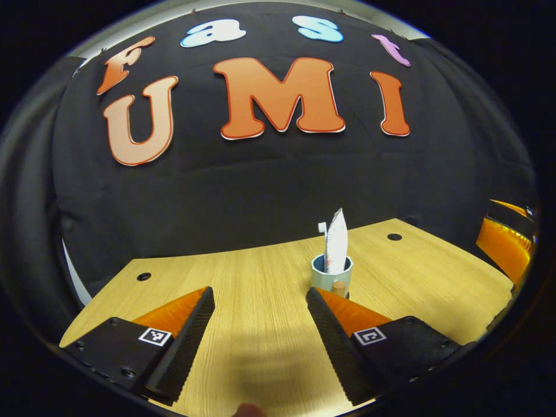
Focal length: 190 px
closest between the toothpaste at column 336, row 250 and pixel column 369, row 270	The toothpaste at column 336, row 250
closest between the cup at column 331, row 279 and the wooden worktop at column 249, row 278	The cup
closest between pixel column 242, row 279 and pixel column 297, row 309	Pixel column 297, row 309
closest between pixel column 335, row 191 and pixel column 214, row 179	Pixel column 214, row 179
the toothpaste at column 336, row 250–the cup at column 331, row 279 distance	6.5 centimeters
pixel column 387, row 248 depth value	54.4 centimeters
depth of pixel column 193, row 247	60.0 centimeters
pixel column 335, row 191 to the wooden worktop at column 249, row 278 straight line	41.0 centimeters
